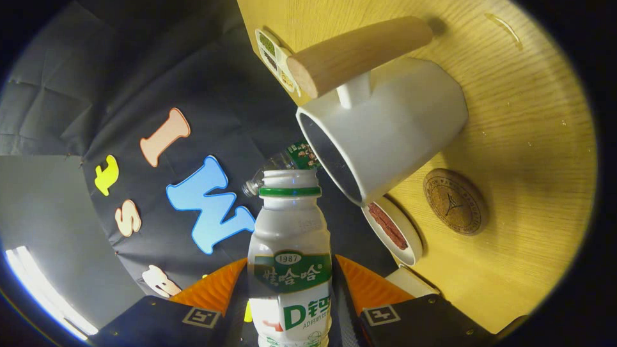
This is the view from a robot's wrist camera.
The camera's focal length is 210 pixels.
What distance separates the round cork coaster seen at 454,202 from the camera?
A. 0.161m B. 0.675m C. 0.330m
A
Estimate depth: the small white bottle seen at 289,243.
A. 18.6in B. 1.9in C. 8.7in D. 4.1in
D
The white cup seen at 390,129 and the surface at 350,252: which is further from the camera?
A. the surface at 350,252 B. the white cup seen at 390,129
A
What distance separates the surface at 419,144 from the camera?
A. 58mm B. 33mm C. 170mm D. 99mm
D
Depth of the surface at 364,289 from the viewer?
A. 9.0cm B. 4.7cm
A
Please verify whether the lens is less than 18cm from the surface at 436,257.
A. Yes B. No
B
